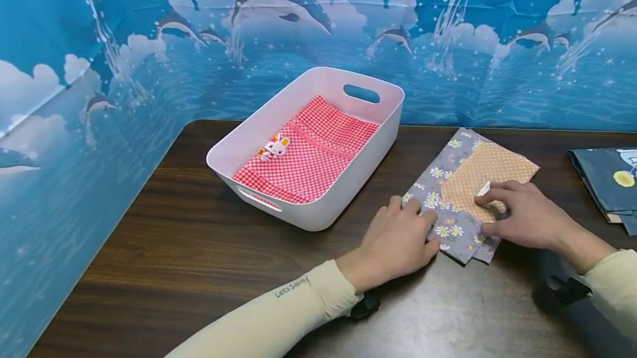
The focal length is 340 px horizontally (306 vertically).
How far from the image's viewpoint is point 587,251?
12.98 inches

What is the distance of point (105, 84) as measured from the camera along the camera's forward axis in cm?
52.2

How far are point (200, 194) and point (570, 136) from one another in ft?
2.318

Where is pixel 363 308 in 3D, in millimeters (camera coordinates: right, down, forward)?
(56, 172, 422)

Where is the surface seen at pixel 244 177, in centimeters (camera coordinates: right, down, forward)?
(-11.9, -0.4, 58.6)

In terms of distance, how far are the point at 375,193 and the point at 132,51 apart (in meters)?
0.465

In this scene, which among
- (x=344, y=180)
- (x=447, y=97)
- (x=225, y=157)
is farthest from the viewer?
(x=447, y=97)

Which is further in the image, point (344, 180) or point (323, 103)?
point (323, 103)

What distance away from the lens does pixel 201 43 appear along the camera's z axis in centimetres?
60.3

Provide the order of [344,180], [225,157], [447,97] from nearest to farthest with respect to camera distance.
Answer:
[344,180], [225,157], [447,97]

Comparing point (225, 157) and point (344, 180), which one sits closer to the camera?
point (344, 180)

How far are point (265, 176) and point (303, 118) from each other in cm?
15.0

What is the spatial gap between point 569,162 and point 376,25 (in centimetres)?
44.0

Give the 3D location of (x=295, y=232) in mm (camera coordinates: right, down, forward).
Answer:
(-34, 93, 561)

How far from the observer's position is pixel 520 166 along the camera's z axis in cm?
53.8

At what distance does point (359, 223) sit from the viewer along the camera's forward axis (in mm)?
537

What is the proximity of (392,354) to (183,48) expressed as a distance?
0.626 meters

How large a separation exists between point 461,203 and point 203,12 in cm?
53.1

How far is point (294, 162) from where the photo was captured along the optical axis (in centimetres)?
62.0

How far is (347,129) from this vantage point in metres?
0.671

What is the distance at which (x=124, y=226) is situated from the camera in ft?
2.041

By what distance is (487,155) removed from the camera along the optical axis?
557 millimetres

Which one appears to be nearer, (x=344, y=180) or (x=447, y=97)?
(x=344, y=180)
